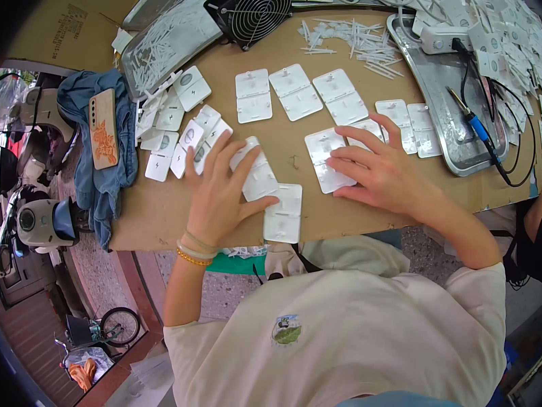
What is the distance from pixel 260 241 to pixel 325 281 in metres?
0.13

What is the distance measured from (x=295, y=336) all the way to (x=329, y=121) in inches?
11.77

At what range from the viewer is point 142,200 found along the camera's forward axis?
13.88 inches

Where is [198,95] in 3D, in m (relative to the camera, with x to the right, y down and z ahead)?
(-0.117, -0.170, 0.284)

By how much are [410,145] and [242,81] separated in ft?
0.91

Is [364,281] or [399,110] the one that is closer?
[399,110]

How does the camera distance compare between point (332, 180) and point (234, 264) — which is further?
point (234, 264)

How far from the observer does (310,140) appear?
28.1 centimetres

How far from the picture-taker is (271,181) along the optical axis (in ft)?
0.98

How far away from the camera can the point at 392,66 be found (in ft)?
0.78

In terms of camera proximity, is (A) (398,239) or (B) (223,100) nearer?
(B) (223,100)

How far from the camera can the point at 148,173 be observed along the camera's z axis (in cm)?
31.9

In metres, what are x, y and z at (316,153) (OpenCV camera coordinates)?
(0.064, -0.070, 0.282)

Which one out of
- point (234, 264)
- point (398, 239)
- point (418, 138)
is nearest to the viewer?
point (418, 138)

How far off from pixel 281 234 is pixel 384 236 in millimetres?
270

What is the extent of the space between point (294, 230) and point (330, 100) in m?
0.20

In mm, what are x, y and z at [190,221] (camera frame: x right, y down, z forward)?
(-113, 24, 273)

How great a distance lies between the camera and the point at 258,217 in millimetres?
313

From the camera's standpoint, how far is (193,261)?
27.0 centimetres

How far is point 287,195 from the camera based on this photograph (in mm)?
297

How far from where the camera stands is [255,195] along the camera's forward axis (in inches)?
12.09

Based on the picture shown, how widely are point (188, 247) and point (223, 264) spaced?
84.0 cm

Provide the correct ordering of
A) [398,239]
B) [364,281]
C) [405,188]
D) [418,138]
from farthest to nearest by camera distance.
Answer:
1. [398,239]
2. [364,281]
3. [418,138]
4. [405,188]
